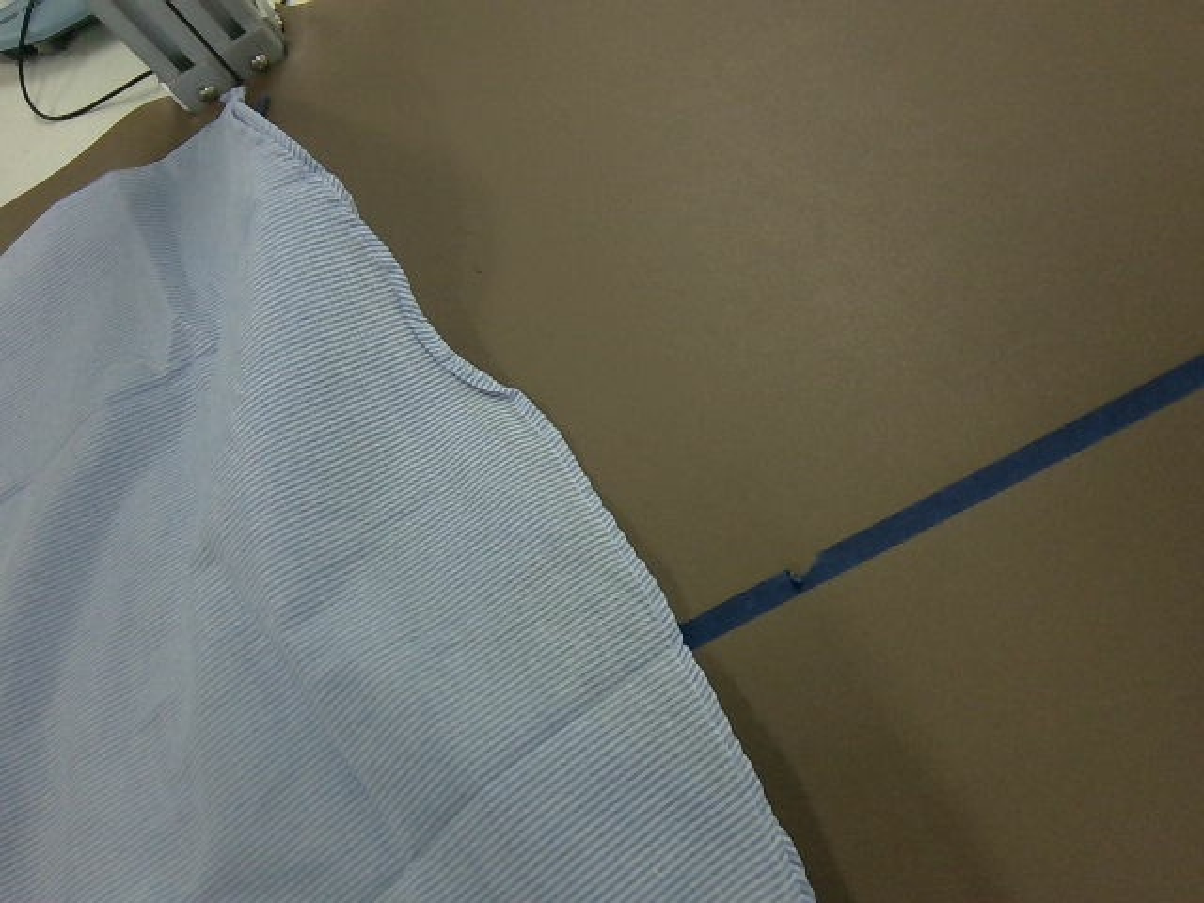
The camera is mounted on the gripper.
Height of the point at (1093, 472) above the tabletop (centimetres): 0.0
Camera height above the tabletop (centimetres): 30.2
